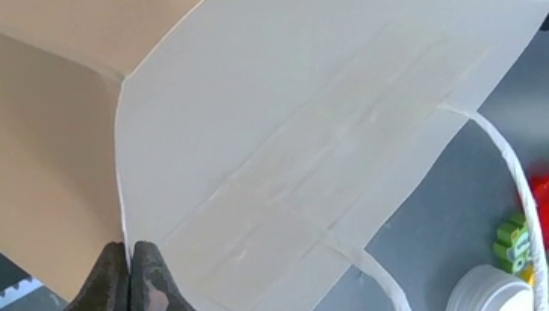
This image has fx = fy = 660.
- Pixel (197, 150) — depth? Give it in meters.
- 0.277 meters.
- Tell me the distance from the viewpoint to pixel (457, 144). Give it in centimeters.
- 71.9 centimeters.
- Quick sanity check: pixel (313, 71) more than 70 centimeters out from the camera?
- No.
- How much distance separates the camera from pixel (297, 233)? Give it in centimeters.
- 27.6 centimeters.
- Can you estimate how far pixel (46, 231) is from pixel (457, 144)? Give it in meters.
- 0.607 meters.
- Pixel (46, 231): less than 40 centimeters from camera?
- Yes.
